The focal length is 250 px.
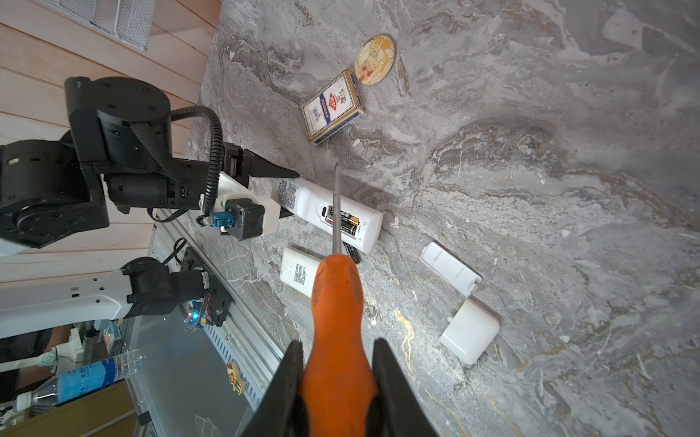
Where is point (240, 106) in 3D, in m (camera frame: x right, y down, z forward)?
(-0.193, -0.207, 0.501)

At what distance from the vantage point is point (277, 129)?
0.433m

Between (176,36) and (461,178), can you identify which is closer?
(461,178)

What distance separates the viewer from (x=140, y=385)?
72.7cm

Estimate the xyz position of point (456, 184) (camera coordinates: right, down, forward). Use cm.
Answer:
(13.4, -3.1, 26.6)

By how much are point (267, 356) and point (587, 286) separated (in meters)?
0.432

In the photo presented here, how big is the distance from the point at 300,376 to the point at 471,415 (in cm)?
27.7

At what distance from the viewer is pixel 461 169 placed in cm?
26.4

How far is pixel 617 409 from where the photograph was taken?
0.195 m

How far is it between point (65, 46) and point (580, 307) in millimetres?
863

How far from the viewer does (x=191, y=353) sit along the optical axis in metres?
0.566

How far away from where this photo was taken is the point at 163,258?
2.212 feet

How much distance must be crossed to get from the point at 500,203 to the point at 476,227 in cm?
3.1

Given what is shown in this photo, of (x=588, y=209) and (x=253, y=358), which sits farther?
(x=253, y=358)

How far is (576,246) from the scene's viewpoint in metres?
0.211

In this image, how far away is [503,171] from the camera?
0.242 meters

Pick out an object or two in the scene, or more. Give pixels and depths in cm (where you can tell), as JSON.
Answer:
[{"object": "wider remote", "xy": [310, 203], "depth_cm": 32.8}, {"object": "loose battery", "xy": [352, 252]}, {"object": "orange screwdriver", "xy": [335, 287]}]

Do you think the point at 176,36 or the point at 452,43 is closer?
the point at 452,43
